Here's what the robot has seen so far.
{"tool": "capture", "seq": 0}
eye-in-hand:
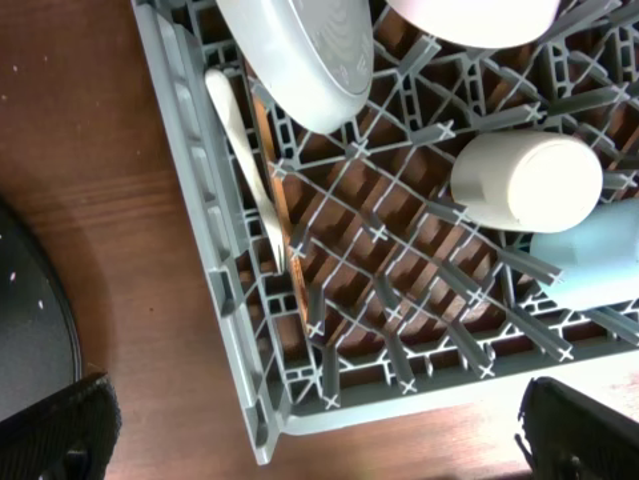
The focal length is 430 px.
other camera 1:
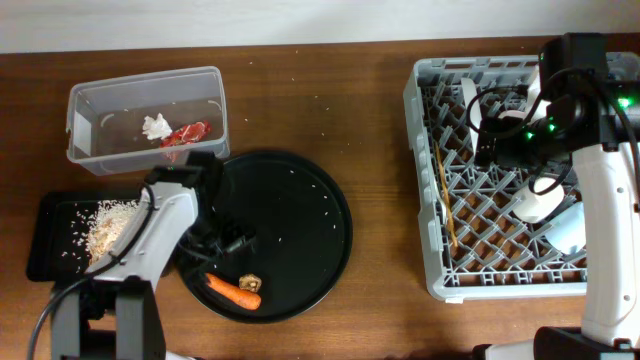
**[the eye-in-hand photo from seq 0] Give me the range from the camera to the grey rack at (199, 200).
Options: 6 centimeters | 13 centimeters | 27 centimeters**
27 centimeters

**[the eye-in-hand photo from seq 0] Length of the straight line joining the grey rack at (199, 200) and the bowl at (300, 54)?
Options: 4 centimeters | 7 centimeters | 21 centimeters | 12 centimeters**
12 centimeters

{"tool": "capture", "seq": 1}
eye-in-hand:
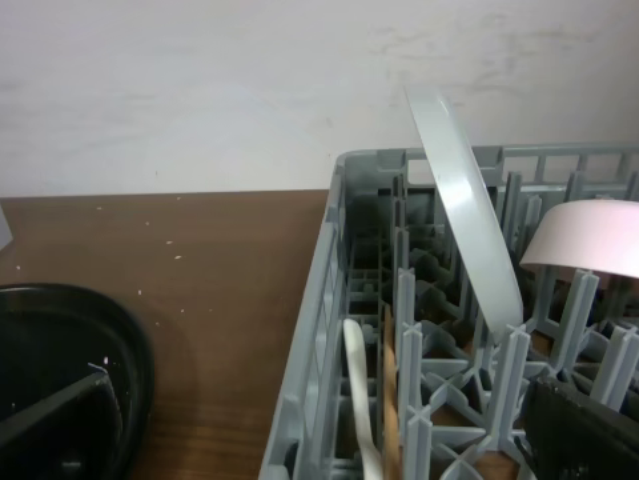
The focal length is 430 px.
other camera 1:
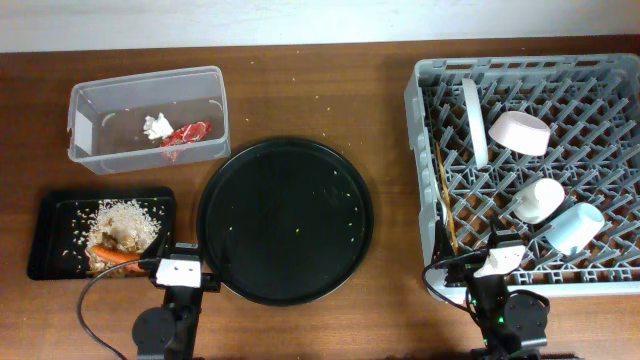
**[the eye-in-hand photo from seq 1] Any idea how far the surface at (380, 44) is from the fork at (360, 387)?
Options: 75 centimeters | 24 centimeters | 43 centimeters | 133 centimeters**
43 centimeters

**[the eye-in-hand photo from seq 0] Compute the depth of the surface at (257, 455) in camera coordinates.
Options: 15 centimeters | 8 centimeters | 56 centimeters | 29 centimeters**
29 centimeters

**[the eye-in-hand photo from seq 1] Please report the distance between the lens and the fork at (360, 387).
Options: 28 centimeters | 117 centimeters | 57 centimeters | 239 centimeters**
28 centimeters

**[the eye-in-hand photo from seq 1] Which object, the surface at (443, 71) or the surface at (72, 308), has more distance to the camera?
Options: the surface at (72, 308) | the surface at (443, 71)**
the surface at (443, 71)

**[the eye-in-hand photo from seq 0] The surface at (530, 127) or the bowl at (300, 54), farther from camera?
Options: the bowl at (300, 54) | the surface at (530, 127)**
the surface at (530, 127)

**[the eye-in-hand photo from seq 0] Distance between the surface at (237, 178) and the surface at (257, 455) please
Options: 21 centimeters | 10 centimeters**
21 centimeters

